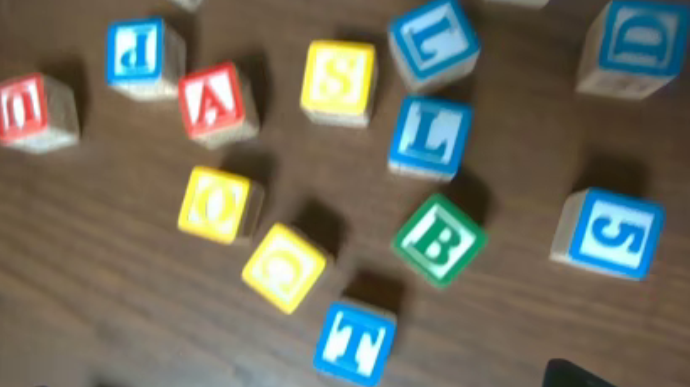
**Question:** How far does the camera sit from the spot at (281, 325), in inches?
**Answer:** 10.7 in

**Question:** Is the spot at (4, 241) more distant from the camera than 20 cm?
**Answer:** yes

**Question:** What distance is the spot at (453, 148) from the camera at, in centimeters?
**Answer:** 24.2 cm

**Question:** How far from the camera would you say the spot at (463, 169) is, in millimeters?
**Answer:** 270 mm

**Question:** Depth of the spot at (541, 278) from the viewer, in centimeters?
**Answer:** 26.1 cm

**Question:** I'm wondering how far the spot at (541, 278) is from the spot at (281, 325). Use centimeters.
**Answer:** 12.5 cm

